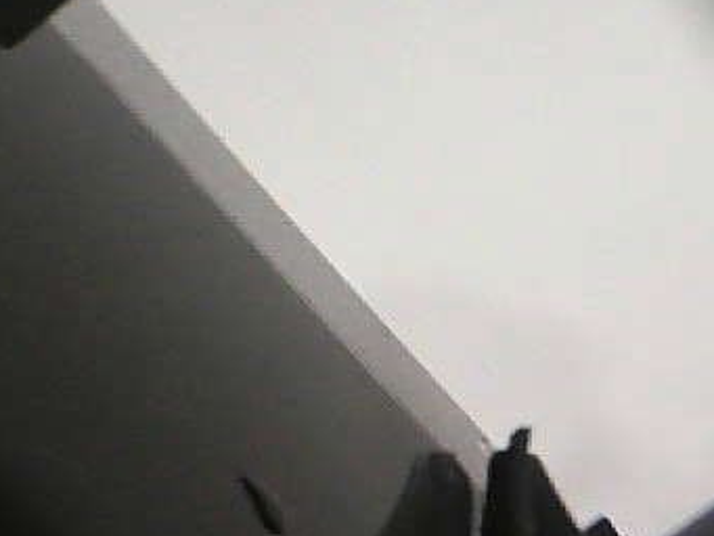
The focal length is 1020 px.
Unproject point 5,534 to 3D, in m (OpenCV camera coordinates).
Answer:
(-0.076, 0.058, 0.240)

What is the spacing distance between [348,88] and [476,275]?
127 mm

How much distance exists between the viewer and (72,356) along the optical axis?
1.012ft

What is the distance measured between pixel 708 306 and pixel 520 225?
0.392ft

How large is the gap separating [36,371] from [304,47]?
31.1 cm

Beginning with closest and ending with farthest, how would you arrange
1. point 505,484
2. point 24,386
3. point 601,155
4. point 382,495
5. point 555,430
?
1. point 505,484
2. point 24,386
3. point 382,495
4. point 601,155
5. point 555,430

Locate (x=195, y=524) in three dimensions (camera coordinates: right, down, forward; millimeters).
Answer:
(-45, 72, 303)

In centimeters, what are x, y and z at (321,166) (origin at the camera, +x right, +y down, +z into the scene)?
(-2.0, -5.6, 57.5)

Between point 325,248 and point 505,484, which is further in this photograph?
point 325,248

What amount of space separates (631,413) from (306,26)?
0.290 metres

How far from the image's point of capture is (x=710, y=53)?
0.534m

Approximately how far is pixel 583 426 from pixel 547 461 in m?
0.031

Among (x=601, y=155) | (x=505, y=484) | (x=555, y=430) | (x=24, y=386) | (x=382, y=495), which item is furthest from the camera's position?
(x=555, y=430)

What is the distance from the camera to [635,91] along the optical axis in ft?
1.787

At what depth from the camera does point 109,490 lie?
0.281m

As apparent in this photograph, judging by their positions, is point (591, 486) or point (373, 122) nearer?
point (373, 122)

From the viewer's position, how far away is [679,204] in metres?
0.559

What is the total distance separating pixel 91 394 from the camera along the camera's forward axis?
0.304 meters

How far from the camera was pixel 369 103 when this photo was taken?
0.563 meters

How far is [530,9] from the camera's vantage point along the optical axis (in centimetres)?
54.0

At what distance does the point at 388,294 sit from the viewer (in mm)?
589

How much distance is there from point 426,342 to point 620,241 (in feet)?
0.414

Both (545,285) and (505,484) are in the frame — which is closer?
(505,484)
